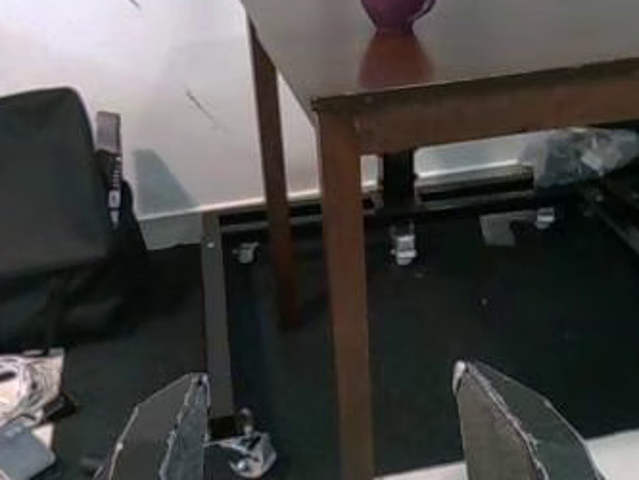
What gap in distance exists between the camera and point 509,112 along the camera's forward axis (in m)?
0.759

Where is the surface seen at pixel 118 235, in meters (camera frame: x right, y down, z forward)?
(-0.366, -0.008, 1.405)

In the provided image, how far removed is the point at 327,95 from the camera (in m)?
0.721

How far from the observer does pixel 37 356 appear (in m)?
1.439

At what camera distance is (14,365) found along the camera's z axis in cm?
139.3

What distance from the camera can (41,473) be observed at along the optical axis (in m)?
1.143

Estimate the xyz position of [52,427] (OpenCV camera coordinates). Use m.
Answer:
(-0.445, 0.312, 1.260)

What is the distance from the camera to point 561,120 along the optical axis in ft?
2.547

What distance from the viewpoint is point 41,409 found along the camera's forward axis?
4.216ft

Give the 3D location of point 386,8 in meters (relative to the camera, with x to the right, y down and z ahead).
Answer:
(0.073, -0.256, 0.895)

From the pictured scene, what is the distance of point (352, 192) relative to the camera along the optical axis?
2.530 ft

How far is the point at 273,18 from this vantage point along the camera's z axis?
103.6cm
